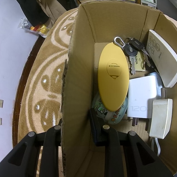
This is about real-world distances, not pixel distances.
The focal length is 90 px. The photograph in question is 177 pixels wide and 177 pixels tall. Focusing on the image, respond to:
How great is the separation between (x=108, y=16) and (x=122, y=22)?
0.03m

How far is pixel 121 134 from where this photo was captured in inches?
2.88

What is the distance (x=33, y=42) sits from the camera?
0.83 metres

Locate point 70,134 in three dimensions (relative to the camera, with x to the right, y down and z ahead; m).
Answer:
(-0.015, 0.041, 0.068)

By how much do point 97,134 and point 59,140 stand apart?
0.117 feet

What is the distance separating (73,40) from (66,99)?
5.4 centimetres

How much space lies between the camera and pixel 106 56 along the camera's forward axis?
15.3 cm

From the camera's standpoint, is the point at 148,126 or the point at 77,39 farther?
the point at 148,126

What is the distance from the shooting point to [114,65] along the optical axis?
140 mm

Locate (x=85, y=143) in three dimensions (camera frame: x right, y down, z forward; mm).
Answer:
(-4, 86, 116)

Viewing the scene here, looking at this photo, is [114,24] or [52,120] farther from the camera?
[52,120]

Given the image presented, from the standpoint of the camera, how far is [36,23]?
0.58 meters

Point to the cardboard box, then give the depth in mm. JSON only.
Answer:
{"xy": [80, 86], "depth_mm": 92}

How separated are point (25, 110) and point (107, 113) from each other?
0.24 meters

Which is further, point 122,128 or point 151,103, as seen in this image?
point 122,128

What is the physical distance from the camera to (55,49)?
0.24m

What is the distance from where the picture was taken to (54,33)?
0.27m

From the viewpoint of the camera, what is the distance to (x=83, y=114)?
10.2cm
